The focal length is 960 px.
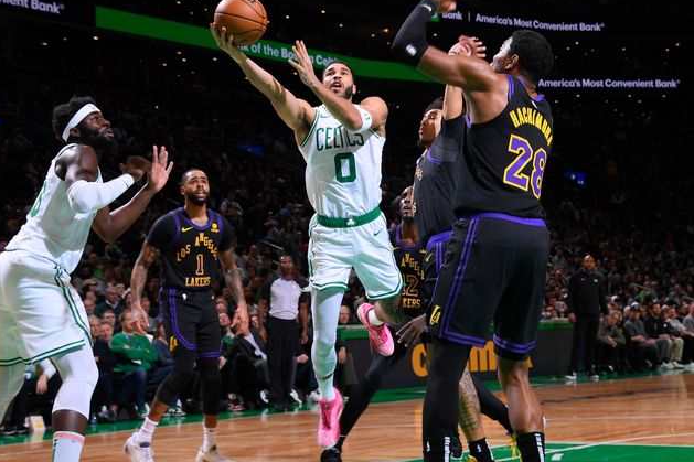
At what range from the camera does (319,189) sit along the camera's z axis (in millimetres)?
7053

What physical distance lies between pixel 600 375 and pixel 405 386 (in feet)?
15.3

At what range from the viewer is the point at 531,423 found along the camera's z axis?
16.0 feet

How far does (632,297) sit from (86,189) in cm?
2201

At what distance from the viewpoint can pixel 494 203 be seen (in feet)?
15.3

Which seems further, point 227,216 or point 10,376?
point 227,216

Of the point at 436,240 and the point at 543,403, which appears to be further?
the point at 543,403

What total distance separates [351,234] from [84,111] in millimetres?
2284

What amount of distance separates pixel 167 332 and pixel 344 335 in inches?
291

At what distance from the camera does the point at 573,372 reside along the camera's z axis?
1772 centimetres

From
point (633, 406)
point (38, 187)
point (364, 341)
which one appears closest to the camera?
point (633, 406)

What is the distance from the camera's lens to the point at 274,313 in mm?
13353

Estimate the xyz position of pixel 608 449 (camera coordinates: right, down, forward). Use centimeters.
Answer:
(209, 174, 769)

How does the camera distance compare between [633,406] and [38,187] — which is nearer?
[633,406]

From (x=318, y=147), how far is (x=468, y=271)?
262 cm

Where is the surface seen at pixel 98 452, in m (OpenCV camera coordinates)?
(-2.23, 1.99, 8.65)

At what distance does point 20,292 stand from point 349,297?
13.2 meters

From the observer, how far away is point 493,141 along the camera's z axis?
467cm

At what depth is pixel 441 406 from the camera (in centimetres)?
455

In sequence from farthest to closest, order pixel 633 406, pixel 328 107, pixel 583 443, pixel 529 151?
pixel 633 406 → pixel 583 443 → pixel 328 107 → pixel 529 151

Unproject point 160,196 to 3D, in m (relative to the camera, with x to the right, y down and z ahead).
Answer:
(-4.42, -0.81, 22.67)

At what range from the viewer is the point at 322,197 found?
704 centimetres

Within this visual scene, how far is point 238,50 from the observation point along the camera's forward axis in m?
6.46
